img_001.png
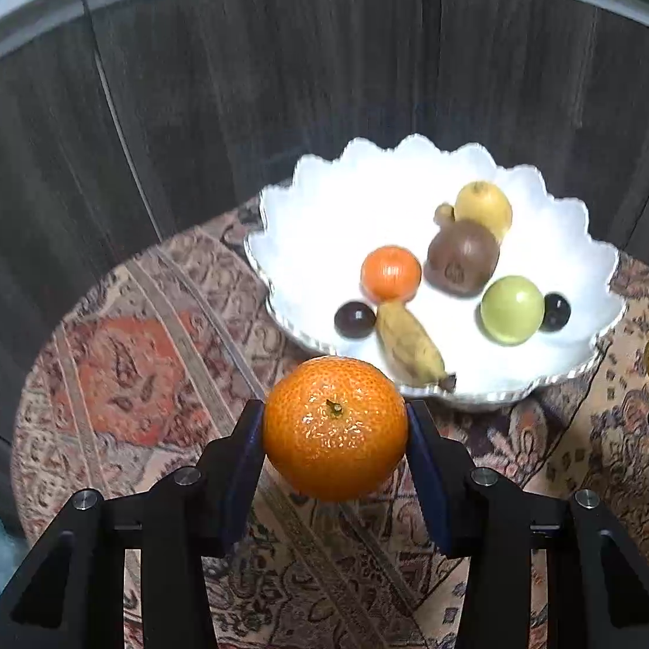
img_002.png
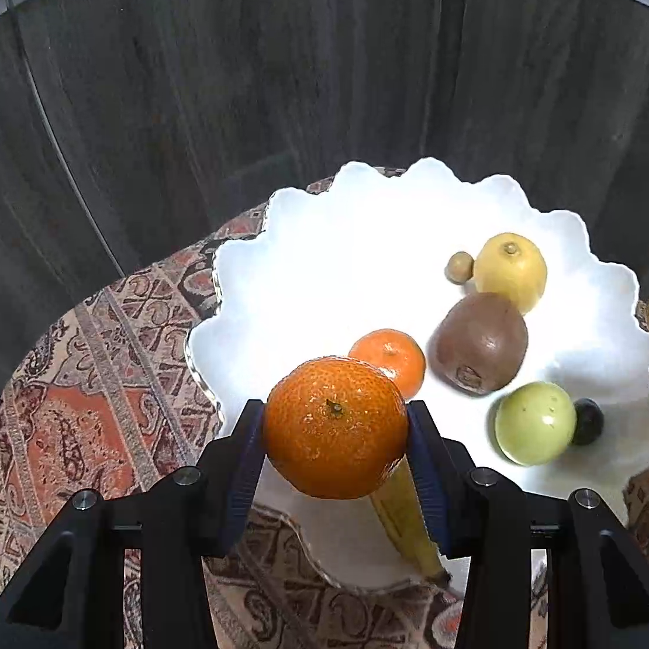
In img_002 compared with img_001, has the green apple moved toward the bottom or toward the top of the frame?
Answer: toward the bottom
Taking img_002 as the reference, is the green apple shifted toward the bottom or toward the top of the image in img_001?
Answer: toward the top
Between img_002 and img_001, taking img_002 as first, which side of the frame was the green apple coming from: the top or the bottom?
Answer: the bottom
